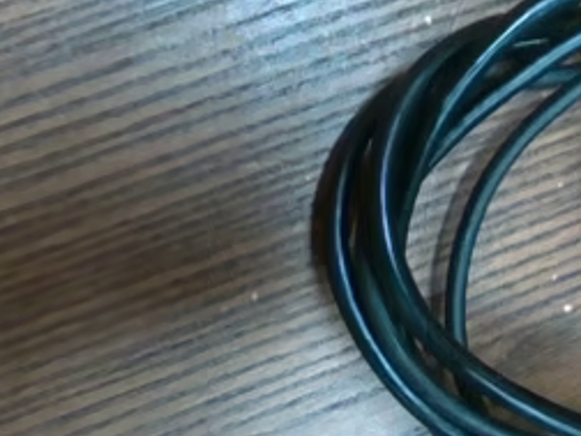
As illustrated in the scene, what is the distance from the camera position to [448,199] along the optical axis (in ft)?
0.48

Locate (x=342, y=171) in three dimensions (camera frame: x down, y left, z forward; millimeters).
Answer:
(-9, -10, 139)

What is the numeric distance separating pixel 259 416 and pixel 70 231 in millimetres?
50

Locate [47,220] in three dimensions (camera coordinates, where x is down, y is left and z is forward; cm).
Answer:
(0.0, 4.5, 13.8)

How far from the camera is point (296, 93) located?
142 millimetres

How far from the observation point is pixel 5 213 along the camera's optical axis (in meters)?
0.14

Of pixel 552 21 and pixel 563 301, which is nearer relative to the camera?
pixel 552 21

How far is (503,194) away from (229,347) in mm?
62

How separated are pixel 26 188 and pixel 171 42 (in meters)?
0.04

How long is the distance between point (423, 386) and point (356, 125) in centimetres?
4.9

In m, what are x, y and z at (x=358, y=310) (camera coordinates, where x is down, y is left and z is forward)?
(0.016, -0.012, 0.133)

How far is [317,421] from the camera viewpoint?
14.8 centimetres

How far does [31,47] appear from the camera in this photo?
0.442 ft

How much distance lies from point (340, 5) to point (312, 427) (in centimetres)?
8.2

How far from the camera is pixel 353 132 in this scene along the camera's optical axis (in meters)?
0.14

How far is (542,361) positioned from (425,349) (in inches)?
1.24

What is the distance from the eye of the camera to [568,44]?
0.427 ft

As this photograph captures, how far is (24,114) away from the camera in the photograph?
136 mm

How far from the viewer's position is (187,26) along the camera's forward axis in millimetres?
138
